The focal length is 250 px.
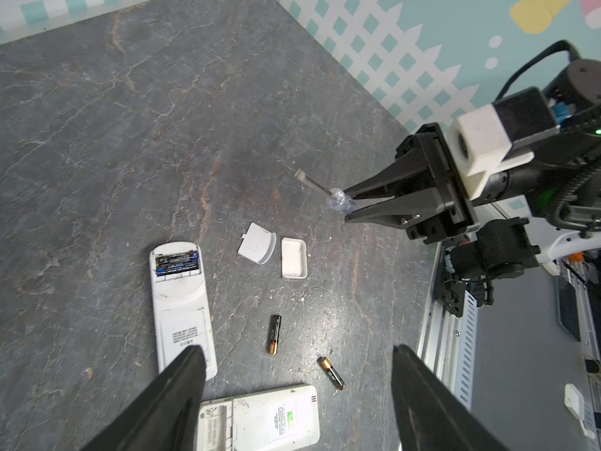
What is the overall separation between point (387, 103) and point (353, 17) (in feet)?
0.69

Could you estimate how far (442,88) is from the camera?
606 millimetres

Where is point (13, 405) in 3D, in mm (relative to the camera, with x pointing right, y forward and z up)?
(-243, 213, -142)

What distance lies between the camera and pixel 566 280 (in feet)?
2.44

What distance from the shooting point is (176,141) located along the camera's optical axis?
35.9 cm

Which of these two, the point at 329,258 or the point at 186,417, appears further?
the point at 329,258

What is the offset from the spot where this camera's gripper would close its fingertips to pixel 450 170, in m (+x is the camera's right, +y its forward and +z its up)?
(0.139, 0.135, 0.095)

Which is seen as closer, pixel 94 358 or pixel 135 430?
pixel 135 430

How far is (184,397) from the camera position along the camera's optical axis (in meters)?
0.08

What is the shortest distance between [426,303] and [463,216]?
0.995ft

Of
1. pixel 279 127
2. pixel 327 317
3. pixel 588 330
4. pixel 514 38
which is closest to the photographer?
pixel 327 317

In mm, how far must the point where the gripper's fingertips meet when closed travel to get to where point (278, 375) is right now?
256

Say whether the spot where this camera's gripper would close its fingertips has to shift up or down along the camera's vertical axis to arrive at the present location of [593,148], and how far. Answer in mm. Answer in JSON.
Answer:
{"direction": "up", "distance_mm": 104}

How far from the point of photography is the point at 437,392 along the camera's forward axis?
7.1 centimetres

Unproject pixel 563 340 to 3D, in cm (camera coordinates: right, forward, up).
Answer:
(64.6, 63.8, -26.4)

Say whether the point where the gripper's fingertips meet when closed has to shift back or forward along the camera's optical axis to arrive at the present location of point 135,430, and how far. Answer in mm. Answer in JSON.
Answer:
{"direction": "back", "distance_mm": 37}

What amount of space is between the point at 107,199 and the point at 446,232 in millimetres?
376

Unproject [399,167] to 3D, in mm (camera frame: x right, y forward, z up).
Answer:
(91, 232, 50)

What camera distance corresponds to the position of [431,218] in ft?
0.83

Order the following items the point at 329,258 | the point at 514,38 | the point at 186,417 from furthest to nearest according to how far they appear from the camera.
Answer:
the point at 514,38, the point at 329,258, the point at 186,417

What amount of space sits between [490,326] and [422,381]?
0.60 meters

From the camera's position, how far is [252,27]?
525 mm

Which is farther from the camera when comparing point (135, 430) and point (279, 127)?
point (279, 127)

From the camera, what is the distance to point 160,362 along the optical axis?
0.26 m

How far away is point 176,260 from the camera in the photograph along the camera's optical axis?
0.29 m

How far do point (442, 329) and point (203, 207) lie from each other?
460 millimetres

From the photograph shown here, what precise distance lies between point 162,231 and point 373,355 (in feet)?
1.12
